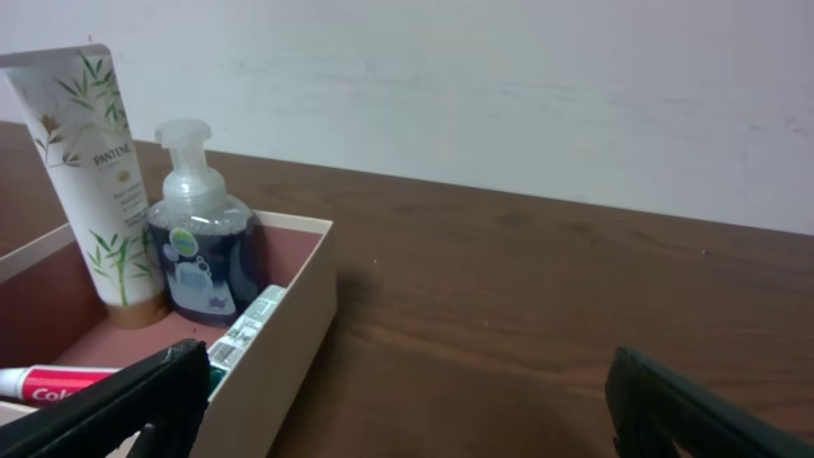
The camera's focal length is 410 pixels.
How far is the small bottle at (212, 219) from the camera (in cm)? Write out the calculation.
True size: about 7.3 cm
Edge pixels: (153, 236), (248, 209)
Apparent size = sqrt((248 - 153)^2 + (236 - 209)^2) = 99 px
Distance from the camera = focal length * true size / apparent size = 410 * 7.3 / 99 = 30.2 cm
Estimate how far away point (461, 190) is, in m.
0.606
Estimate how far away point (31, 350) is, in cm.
28.7
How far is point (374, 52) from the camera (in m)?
0.558
